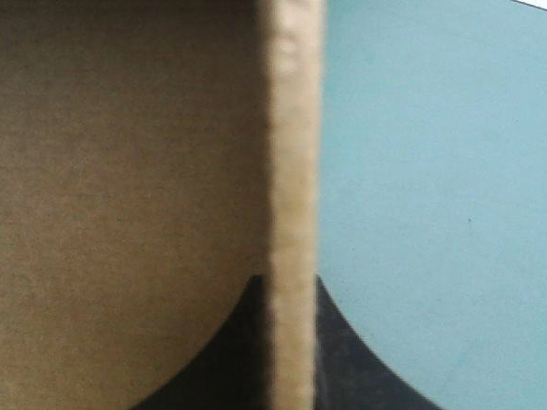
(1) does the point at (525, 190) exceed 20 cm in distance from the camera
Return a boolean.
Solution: true
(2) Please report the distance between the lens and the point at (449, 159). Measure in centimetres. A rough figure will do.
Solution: roughly 38 cm
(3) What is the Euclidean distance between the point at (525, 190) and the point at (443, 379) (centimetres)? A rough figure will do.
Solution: roughly 16 cm
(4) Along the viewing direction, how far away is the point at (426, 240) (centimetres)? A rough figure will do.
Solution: roughly 36 cm
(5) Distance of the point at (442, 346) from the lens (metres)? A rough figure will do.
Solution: roughly 0.34 m
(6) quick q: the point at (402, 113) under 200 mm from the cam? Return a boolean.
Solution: false
